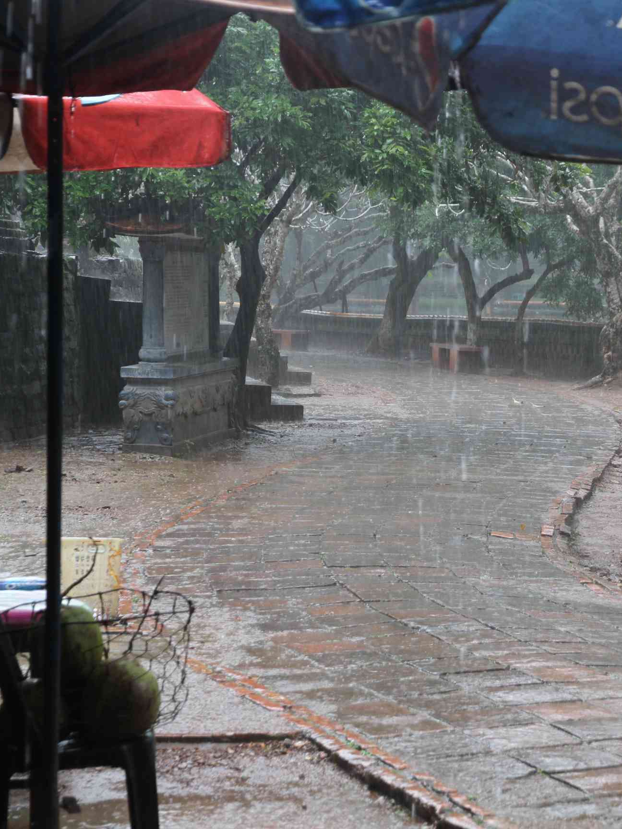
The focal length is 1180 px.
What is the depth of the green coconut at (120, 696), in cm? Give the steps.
Endpoints: (121, 658), (121, 741)
Real span: about 22.4 cm
Span in pixels = 741 - 658 = 83 px
Distance = focal length * real span / span in pixels = 1180 * 22.4 / 83 = 318.5 cm
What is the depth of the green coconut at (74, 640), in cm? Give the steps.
Endpoints: (68, 600), (68, 690)
Real span: about 24.7 cm
Span in pixels = 690 - 600 = 90 px
Distance = focal length * real span / span in pixels = 1180 * 24.7 / 90 = 323.8 cm
